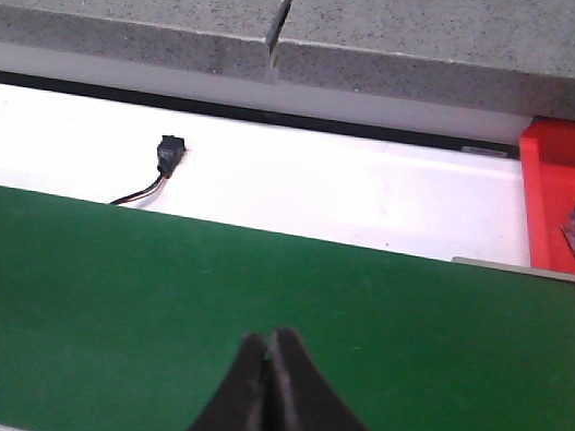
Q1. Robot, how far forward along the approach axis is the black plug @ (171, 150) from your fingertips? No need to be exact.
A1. 0.36 metres.

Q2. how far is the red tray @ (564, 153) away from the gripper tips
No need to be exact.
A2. 0.43 metres.

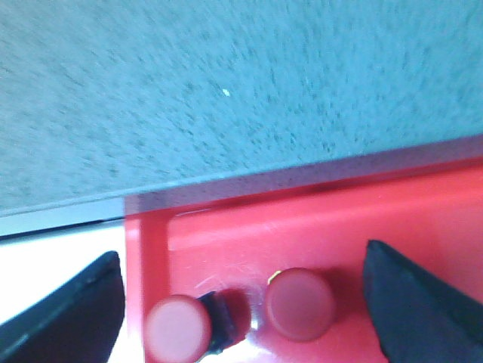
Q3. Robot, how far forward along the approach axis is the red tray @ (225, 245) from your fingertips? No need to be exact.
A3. 0.15 metres.

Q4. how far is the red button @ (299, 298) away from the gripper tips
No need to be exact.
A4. 0.09 metres.

